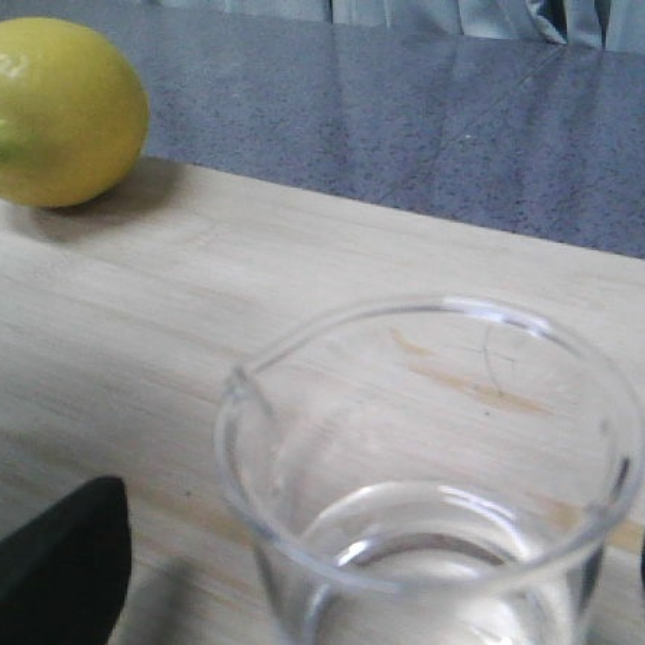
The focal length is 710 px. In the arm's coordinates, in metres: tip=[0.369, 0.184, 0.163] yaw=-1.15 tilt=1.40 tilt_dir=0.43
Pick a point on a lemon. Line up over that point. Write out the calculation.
Lemon: at (41, 109)
Going straight down, the gripper lands at: (410, 597)
Offset right in the picture ≈ -0.113 m
Offset up in the picture ≈ 0.155 m
Picture right, in the arm's axes = (cos(yaw), sin(yaw)) = (cos(-1.15), sin(-1.15)) = (0.408, -0.913)
Picture up, in the arm's axes = (-sin(yaw), cos(yaw)) = (0.913, 0.408)
Move = offset right * picture right + offset up * picture up = -0.113 * (0.408, -0.913) + 0.155 * (0.913, 0.408) = (0.095, 0.166) m
Target = tip + move = (0.369, 0.184) + (0.095, 0.166) = (0.464, 0.350) m
Length of the move = sqrt(0.095^2 + 0.166^2) = 0.191 m
Already lined up (within 0.02 m)? 0.191 >= 0.02, so no
